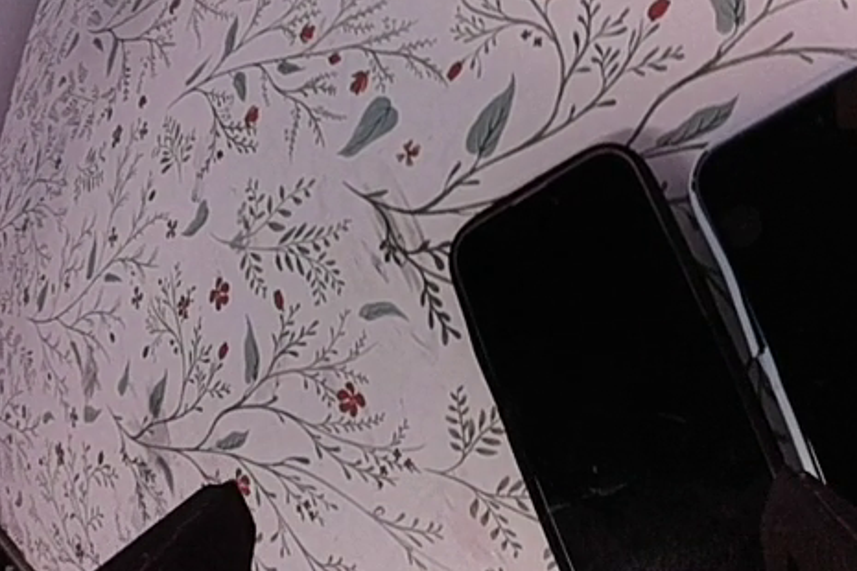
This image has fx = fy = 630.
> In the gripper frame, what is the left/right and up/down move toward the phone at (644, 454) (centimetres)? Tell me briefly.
Move the gripper 4.1 cm right and 4.9 cm down.
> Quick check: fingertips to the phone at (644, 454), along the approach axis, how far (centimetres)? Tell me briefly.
Something like 5.8 cm.
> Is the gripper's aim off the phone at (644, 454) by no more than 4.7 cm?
nope
